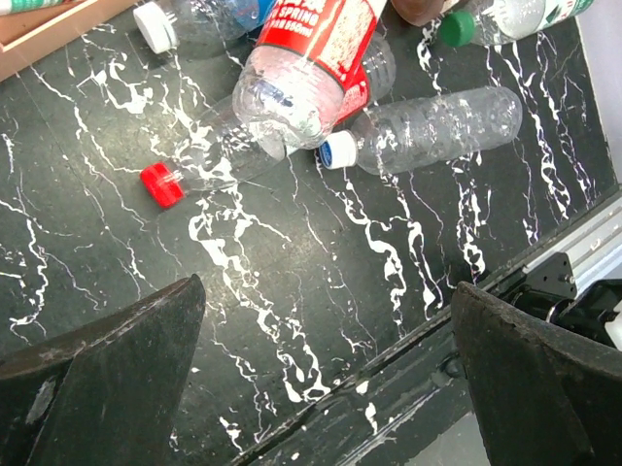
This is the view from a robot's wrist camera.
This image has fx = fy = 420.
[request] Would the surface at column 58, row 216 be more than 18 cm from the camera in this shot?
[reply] yes
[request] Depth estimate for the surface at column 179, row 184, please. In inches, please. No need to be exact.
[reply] approximately 13 in
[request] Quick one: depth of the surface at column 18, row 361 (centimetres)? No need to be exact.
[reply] approximately 8 cm
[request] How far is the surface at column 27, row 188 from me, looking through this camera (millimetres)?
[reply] approximately 312 mm
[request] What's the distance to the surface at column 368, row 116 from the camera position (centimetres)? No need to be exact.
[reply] approximately 38 cm
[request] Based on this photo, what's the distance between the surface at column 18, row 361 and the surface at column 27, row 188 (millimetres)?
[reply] approximately 283 mm
